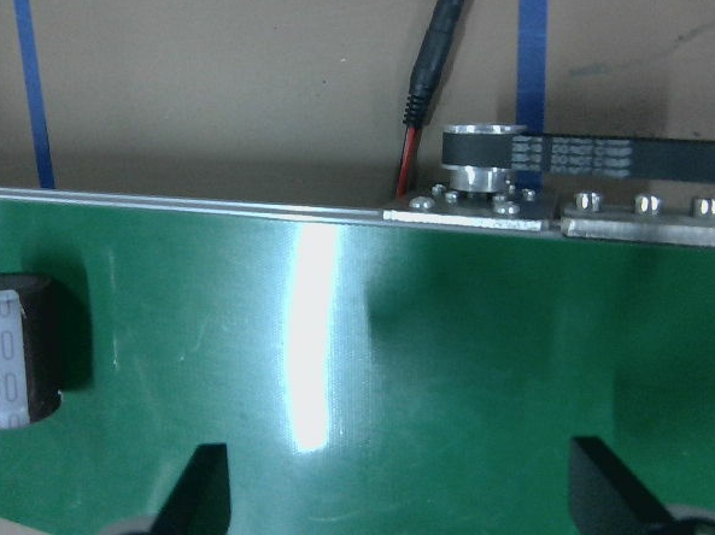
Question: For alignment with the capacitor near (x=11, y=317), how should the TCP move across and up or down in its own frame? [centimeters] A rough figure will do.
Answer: 13 cm to the left and 3 cm up.

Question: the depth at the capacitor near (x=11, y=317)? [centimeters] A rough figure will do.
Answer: 20 cm.

